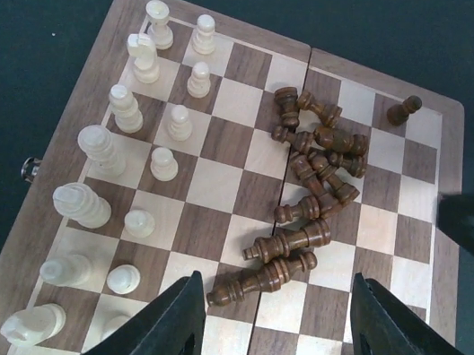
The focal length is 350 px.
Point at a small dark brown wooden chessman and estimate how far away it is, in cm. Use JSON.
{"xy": [276, 273], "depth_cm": 20.5}
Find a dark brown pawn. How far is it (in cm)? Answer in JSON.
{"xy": [398, 114], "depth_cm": 26.6}
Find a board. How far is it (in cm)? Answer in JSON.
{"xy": [218, 203], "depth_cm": 22.2}
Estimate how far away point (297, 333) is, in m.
0.21
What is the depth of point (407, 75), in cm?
32.4
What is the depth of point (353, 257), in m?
0.24
